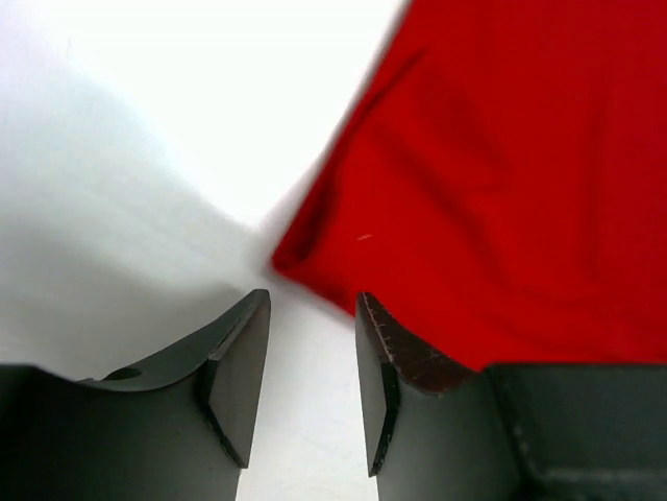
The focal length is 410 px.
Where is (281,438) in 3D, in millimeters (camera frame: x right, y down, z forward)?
(-21, 87, 193)

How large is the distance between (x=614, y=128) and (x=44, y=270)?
0.319m

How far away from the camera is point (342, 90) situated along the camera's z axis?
171 mm

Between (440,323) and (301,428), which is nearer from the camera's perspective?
(301,428)

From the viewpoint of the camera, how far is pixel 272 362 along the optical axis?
182mm

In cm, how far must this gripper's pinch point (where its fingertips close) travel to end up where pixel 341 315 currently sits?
4.8

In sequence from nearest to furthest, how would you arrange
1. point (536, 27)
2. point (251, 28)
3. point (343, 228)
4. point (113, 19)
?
point (113, 19), point (251, 28), point (343, 228), point (536, 27)

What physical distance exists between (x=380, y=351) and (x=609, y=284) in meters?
0.269

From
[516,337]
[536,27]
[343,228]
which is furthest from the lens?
[516,337]

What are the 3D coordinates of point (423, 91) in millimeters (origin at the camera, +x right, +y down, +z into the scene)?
(45, -75, 188)

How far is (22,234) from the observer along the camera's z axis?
130 millimetres

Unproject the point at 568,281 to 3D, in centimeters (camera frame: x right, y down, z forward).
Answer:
(15.9, 1.8, 26.6)

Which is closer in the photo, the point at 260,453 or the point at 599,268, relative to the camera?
the point at 260,453

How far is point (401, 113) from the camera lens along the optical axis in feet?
0.606

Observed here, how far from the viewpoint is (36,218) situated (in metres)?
0.131

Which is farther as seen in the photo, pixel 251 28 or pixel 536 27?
pixel 536 27

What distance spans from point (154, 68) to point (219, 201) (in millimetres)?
50

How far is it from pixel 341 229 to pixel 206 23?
9.4 cm

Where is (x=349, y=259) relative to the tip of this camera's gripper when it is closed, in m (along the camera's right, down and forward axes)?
(0.016, -0.015, 0.038)

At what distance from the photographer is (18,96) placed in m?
0.122

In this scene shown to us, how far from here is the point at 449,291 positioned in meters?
0.220

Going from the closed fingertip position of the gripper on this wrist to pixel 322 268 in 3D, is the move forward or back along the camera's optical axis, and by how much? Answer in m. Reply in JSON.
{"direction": "forward", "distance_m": 0.033}

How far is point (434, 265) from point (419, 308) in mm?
23

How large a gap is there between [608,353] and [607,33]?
21.0 cm

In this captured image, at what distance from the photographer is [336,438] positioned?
0.208m

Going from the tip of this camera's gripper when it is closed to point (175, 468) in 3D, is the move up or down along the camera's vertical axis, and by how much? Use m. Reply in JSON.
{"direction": "down", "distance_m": 0.018}

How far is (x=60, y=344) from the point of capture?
0.142 meters
